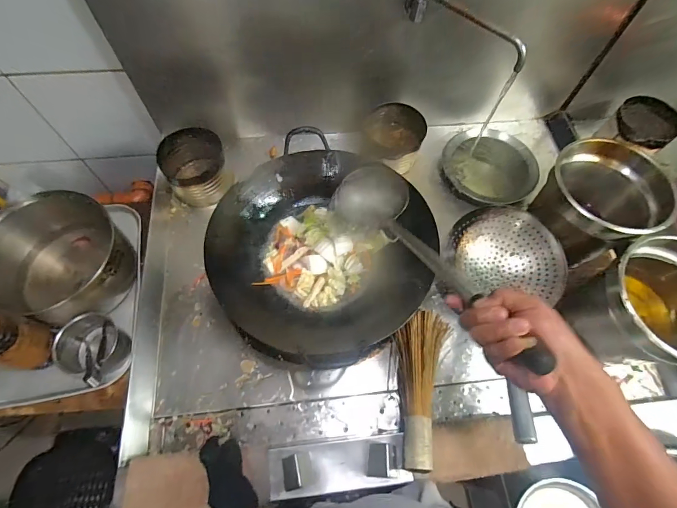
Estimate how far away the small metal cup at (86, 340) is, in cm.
75.0
